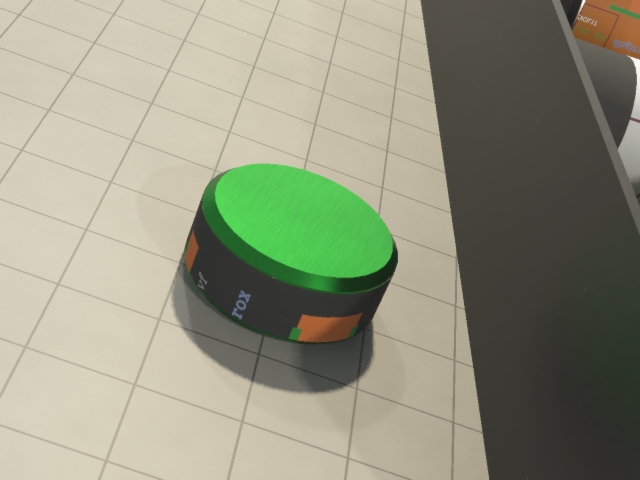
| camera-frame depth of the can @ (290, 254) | 481 mm |
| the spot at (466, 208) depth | 604 mm |
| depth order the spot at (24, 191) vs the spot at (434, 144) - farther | The spot at (434, 144) |
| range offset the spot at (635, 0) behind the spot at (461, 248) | 91 mm |
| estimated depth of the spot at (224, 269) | 483 mm |
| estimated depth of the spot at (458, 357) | 527 mm |
